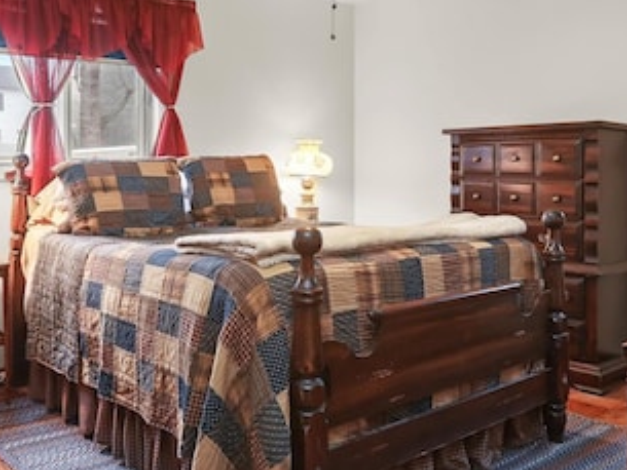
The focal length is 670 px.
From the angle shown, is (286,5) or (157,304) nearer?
(157,304)

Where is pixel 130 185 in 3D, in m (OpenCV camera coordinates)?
(-0.92, -0.25, 3.32)

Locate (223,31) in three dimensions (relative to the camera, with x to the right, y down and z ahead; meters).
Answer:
(-0.61, -1.37, 4.41)

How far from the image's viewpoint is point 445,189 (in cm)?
473

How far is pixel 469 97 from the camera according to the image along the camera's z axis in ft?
14.9

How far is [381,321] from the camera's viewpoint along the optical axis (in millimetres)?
2056

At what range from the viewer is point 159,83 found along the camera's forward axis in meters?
3.97

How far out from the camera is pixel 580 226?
3571 millimetres

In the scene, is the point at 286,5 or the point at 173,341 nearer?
the point at 173,341

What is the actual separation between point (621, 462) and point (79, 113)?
3203 mm

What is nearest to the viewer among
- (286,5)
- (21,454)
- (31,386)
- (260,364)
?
(260,364)

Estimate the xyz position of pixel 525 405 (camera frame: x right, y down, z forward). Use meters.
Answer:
(0.80, 0.64, 2.63)

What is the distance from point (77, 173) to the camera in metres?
3.21

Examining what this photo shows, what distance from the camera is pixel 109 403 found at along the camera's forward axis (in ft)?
8.53

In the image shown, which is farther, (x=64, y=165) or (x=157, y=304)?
(x=64, y=165)

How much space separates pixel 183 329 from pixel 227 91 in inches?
108

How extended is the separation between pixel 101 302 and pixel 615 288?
2.70m

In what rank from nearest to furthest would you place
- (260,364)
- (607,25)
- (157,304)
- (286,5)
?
1. (260,364)
2. (157,304)
3. (607,25)
4. (286,5)

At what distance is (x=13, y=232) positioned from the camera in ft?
11.0

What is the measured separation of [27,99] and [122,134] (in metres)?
0.63

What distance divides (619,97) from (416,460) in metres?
2.58

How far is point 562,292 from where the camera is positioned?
9.00 ft

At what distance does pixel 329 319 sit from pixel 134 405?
31.7 inches
